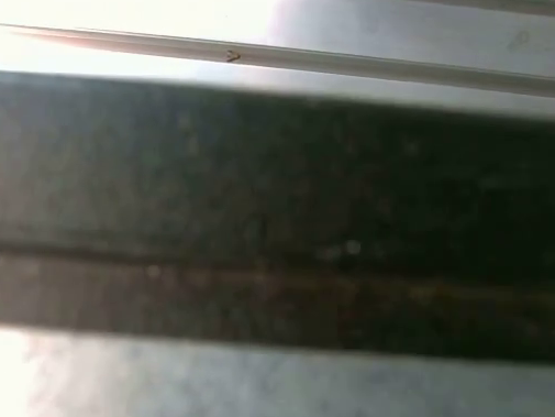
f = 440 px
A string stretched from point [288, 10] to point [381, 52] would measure 1.9 in.
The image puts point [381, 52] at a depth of 8.0 in.
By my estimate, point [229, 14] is 7.8 in from the camera.
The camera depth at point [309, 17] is 8.0 in.
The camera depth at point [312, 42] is 7.9 in.
